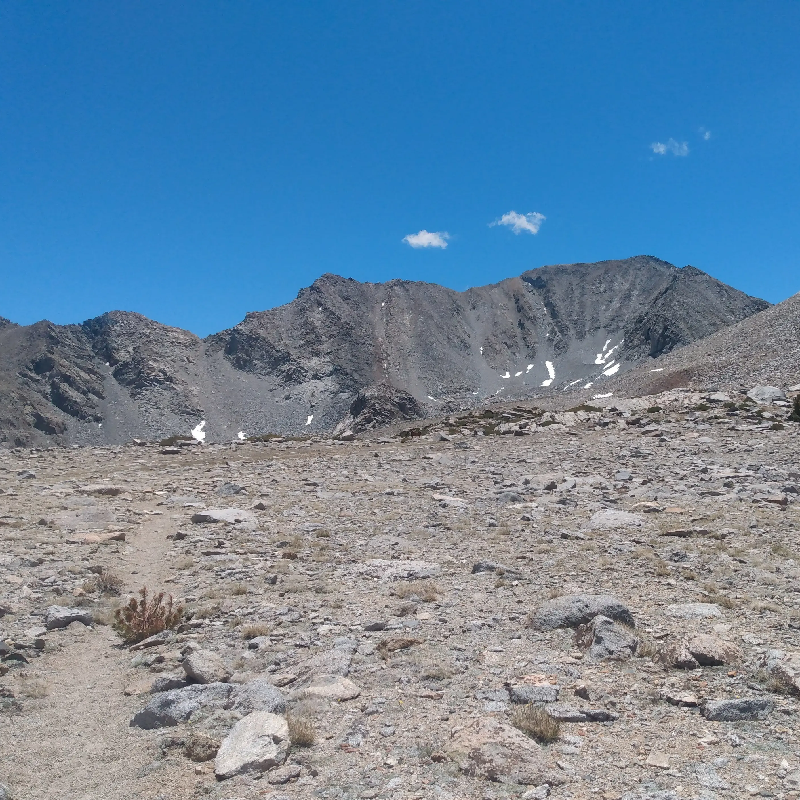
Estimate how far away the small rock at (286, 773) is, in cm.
450.8
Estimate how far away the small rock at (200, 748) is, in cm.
486.7
